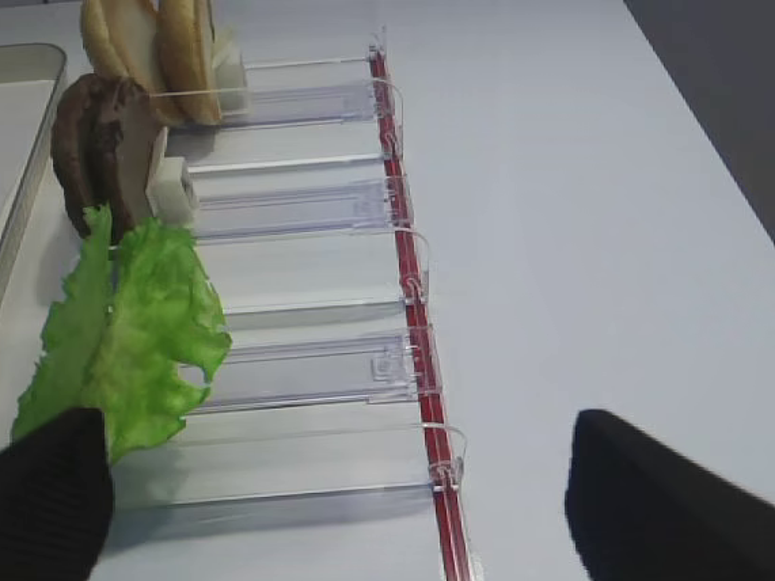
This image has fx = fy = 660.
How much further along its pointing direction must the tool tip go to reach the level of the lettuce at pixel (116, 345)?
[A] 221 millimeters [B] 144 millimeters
B
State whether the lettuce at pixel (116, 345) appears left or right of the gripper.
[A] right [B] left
B
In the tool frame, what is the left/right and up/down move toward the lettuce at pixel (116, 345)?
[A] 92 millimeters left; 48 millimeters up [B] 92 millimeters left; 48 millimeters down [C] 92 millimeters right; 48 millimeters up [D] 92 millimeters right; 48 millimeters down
B
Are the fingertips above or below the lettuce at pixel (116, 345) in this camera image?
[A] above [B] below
B
